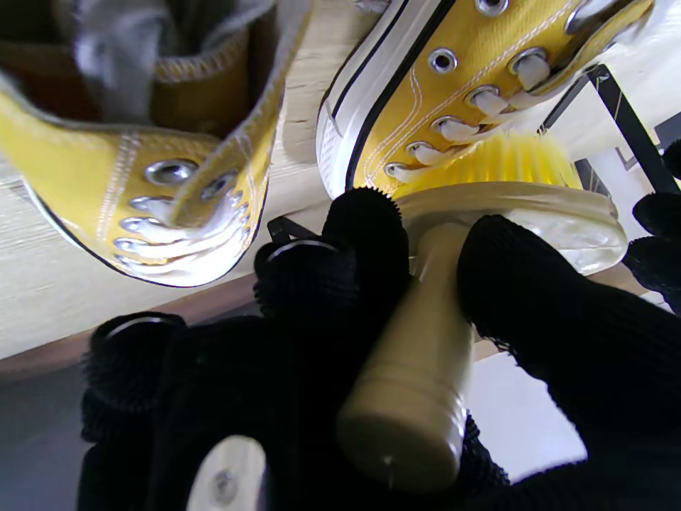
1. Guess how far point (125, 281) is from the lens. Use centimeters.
It's about 30.3 cm away.
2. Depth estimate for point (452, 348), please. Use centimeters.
Approximately 7.3 cm.
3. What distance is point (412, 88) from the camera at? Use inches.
That's 5.3 in.
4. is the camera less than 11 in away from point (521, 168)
yes
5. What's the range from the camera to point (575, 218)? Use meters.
About 0.110 m from the camera.
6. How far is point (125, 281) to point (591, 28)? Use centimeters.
approx 32.2 cm
